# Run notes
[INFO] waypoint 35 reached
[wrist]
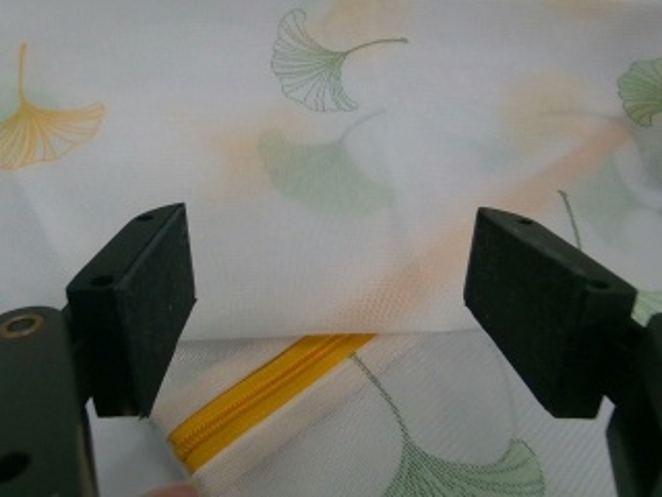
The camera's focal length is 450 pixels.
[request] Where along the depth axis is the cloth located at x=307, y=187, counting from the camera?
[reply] 0.163 metres
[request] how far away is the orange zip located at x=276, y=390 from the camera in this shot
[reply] 0.123 metres
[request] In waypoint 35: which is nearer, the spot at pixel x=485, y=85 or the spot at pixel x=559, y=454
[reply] the spot at pixel x=559, y=454
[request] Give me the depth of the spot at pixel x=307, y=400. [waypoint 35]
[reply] 0.123 metres
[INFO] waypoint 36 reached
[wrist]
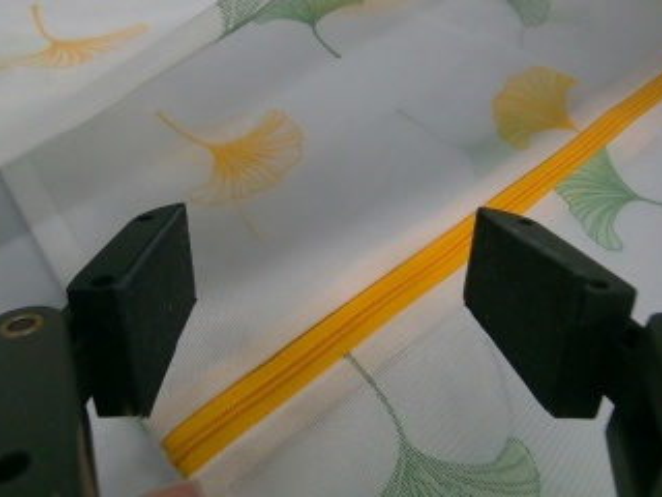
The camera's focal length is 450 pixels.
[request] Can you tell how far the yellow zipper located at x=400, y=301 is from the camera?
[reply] 0.141 metres
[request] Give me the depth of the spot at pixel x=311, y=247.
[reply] 0.148 metres
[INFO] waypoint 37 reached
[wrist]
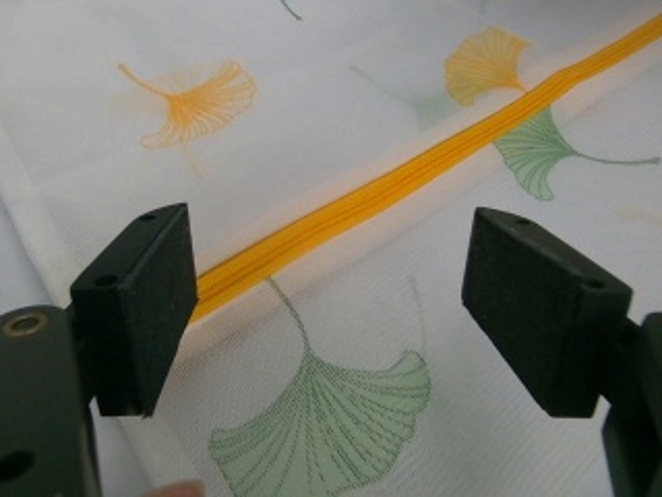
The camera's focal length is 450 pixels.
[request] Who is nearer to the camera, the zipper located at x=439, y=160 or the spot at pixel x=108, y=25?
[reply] the zipper located at x=439, y=160
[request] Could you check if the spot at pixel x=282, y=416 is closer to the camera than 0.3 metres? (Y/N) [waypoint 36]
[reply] Y
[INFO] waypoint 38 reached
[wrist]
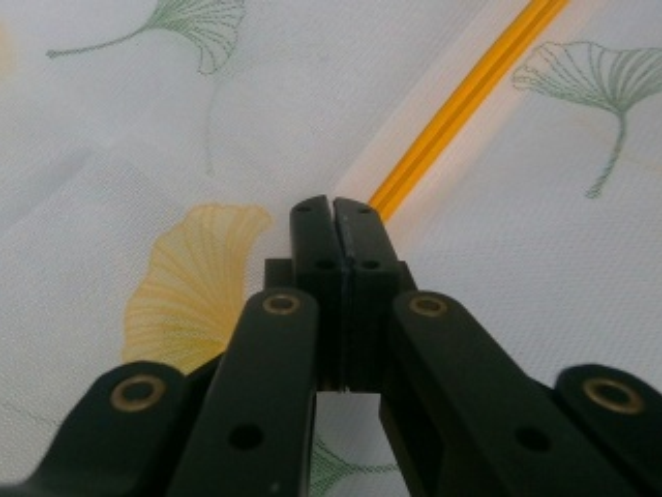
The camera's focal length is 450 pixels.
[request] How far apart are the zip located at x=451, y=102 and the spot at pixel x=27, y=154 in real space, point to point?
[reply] 0.119 metres
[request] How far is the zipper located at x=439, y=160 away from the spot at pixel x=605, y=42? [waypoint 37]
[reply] 0.118 metres
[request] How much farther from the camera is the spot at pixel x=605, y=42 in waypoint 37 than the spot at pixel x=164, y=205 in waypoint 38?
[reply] 0.103 metres
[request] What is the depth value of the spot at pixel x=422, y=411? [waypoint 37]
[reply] 0.121 metres
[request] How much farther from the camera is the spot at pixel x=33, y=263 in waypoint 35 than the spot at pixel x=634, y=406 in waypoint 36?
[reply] 0.069 metres
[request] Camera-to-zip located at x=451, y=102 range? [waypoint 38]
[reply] 0.133 metres
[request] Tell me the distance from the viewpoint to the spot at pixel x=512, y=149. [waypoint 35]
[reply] 0.182 metres
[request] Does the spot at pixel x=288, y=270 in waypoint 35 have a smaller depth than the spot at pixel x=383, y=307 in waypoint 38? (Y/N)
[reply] N
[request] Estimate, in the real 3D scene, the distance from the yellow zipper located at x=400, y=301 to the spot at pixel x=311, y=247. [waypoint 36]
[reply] 0.033 metres
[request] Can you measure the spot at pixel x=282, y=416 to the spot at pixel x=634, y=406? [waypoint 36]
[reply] 0.079 metres
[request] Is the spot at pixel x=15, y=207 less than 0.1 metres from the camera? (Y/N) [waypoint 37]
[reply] N
